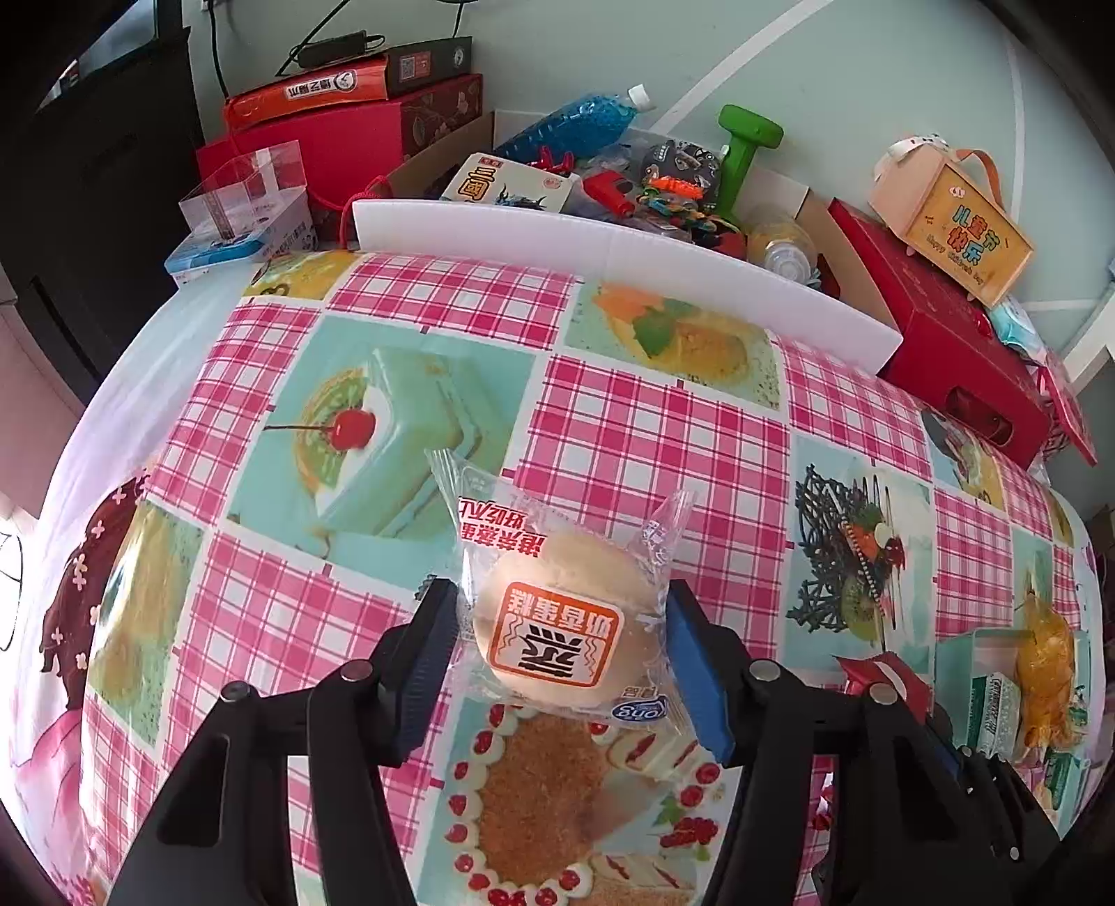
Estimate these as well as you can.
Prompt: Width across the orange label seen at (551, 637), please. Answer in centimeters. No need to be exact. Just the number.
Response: 3

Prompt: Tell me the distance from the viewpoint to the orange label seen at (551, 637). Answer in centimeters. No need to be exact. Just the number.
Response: 10

